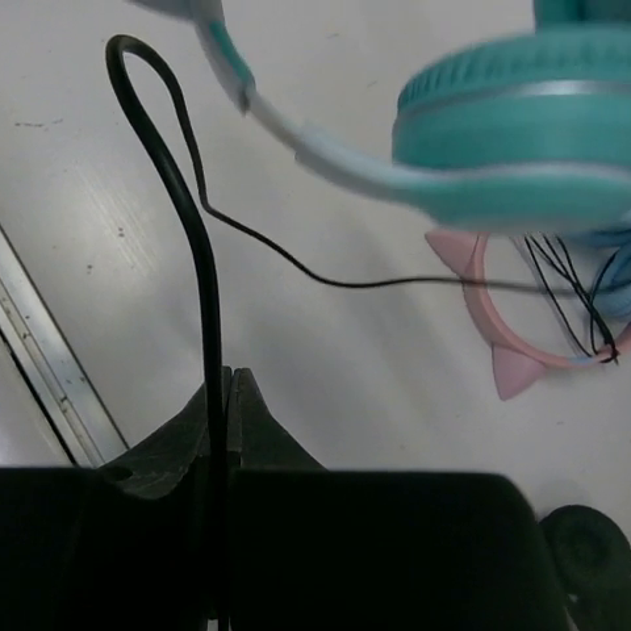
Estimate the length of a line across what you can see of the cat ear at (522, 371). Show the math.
Physical span ≈ 4.3 cm
Endpoints: (494, 373), (544, 370)
Span in the image = sqrt((544 - 494)^2 + (373 - 370)^2) = 50 px
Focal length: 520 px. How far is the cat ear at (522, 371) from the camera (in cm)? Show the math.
Distance from the camera = focal length * physical span / span in the image = 520 * 4.3 / 50 = 44.7 cm
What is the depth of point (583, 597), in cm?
40.4
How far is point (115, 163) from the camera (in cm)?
46.0
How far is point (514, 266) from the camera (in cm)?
50.5
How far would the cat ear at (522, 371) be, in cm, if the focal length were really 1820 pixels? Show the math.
Distance from the camera = focal length * physical span / span in the image = 1820 * 4.3 / 50 = 156.5 cm
